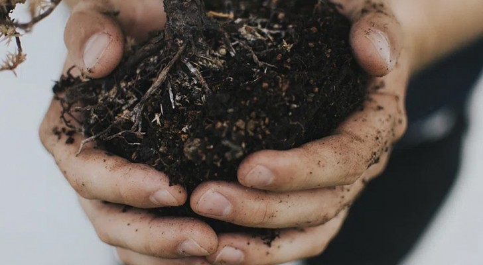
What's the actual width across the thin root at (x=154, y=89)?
0.3 cm
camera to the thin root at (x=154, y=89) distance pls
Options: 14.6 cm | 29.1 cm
29.1 cm
